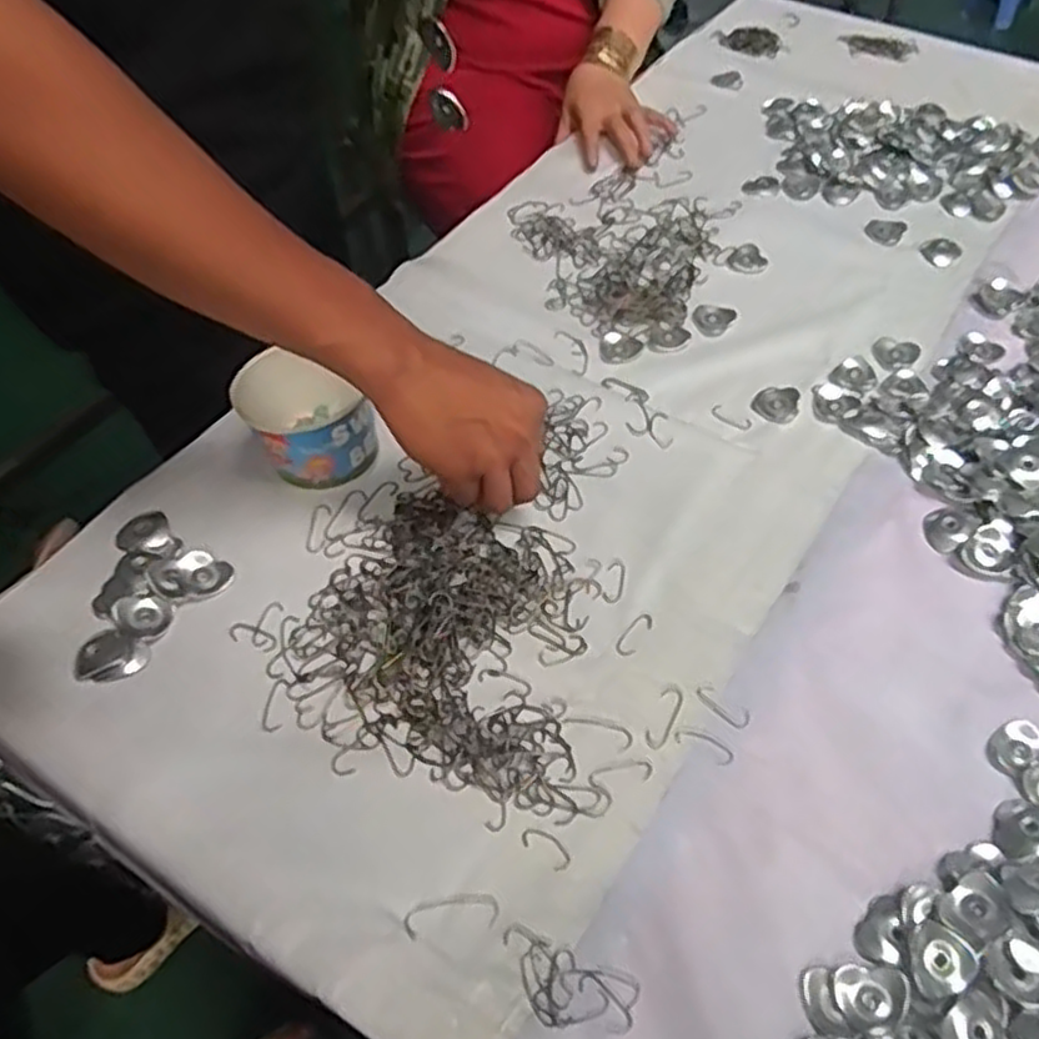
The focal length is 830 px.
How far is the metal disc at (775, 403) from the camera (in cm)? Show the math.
Endpoints: (751, 405), (799, 405)
Real size ≈ 3.9 cm
Size in the image = 799 - 751 = 48 px
Distance from the camera = focal length · real size / size in the image = 830 · 3.9 / 48 = 67.4 cm
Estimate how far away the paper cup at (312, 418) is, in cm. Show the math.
Endpoints: (264, 351), (351, 481)
Real size ≈ 11.5 cm
Size in the image = √((351 - 264)² + (481 - 351)²) = 156 px
Distance from the camera = focal length · real size / size in the image = 830 · 11.5 / 156 = 61.2 cm
